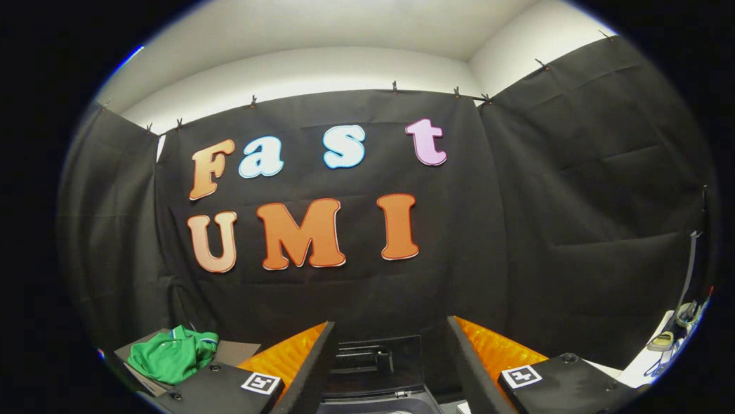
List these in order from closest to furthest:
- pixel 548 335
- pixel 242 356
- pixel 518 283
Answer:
pixel 242 356 → pixel 548 335 → pixel 518 283

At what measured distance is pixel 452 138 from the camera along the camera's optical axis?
1106 mm

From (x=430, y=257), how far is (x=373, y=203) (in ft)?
1.251

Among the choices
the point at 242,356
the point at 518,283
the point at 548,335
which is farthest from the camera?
the point at 518,283

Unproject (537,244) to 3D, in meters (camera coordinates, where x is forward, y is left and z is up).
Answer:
(0.808, -0.775, -0.179)

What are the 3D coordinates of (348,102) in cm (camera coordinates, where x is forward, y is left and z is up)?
(111.8, 11.7, 66.2)

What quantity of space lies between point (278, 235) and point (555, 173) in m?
1.291

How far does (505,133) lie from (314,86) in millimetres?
1158

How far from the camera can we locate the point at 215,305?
0.888 m

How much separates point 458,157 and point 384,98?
56.0 centimetres

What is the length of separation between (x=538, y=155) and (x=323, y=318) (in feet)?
4.376

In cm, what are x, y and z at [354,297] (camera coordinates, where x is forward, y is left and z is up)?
(92.0, 6.3, -45.3)

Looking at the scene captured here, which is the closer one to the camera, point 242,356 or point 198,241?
point 242,356

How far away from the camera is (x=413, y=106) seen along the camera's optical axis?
3.722 ft

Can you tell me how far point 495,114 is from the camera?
1080 millimetres

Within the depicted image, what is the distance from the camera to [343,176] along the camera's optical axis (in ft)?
3.359

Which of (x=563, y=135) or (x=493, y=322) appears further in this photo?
(x=493, y=322)

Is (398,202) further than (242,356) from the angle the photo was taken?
Yes

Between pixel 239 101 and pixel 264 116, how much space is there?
0.340m

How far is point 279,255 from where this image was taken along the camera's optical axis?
3.103ft

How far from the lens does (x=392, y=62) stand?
126.5 cm

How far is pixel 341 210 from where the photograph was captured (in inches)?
39.02

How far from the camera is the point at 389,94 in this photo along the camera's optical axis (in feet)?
3.748
